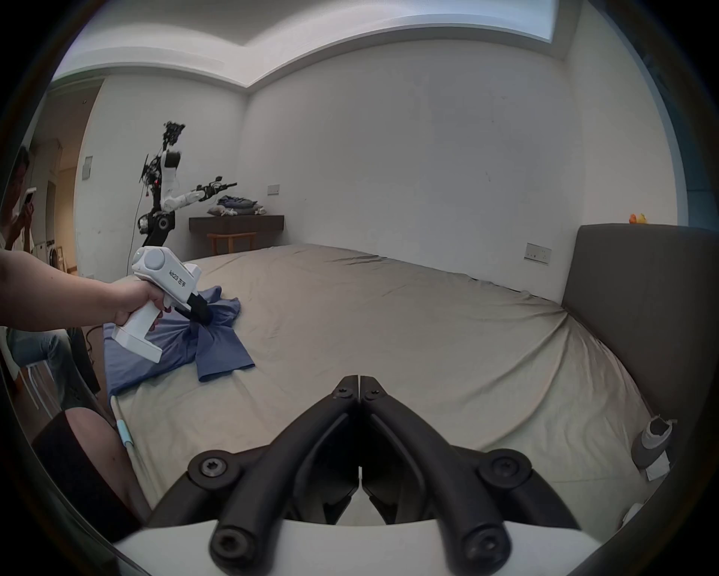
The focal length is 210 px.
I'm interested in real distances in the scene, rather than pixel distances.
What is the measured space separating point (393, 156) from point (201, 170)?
2045 mm

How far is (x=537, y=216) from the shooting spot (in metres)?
0.913

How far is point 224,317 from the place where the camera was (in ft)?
1.460

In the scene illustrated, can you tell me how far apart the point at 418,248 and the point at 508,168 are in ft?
2.576

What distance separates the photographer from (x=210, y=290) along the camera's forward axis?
575 mm

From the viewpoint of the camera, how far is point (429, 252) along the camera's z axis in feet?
4.269

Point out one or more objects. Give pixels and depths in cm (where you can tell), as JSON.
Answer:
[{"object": "grey headboard", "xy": [642, 311]}, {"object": "shirt", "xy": [218, 355], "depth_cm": 33.4}, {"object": "stand", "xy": [163, 206]}]

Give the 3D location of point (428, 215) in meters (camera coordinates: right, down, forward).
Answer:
(0.433, -0.455, 1.244)

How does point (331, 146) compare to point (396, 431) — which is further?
point (331, 146)

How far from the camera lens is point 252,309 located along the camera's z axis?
1.809 ft

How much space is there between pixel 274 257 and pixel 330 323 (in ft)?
2.614

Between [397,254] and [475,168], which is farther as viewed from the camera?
[397,254]

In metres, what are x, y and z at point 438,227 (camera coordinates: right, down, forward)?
(0.493, -0.377, 1.234)

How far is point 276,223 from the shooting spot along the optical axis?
1766 mm

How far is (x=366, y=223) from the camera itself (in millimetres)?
1457

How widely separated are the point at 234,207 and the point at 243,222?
0.937 ft

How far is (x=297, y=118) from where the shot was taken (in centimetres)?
147.8

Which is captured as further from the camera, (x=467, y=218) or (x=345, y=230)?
(x=345, y=230)
